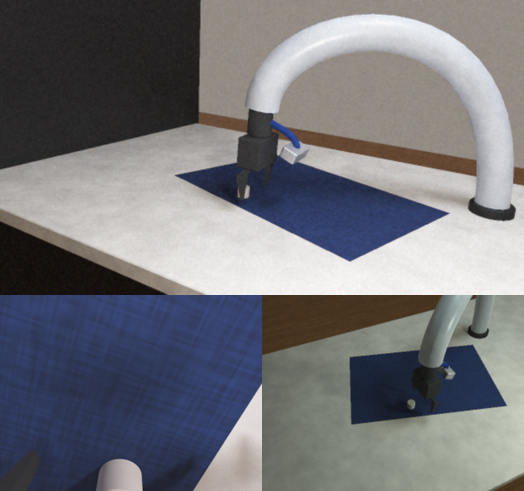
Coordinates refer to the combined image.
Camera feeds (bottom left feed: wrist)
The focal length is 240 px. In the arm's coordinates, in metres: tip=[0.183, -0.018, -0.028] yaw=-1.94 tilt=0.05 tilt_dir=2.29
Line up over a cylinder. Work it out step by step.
Cylinder: at (119, 476)
Spot straight below the gripper: (147, 426)
Error right in the picture ~ -0.015 m
Error up in the picture ~ -0.022 m
Picture right, in the arm's axes = (cos(yaw), sin(yaw)) = (cos(-1.94), sin(-1.94)) = (-0.361, -0.933)
Picture up, in the arm's axes = (-sin(yaw), cos(yaw)) = (0.933, -0.361)
Move = error right * picture right + error up * picture up = -0.015 * (-0.361, -0.933) + (-0.022) * (0.933, -0.361) = (-0.015, 0.022) m
Target = tip + move = (0.183, -0.018) + (-0.015, 0.022) = (0.168, 0.004) m
Distance to move = sqrt((-0.015)**2 + 0.022**2) = 0.027 m
Lined up before moving (within 0.02 m)? 0.027 >= 0.02, so no
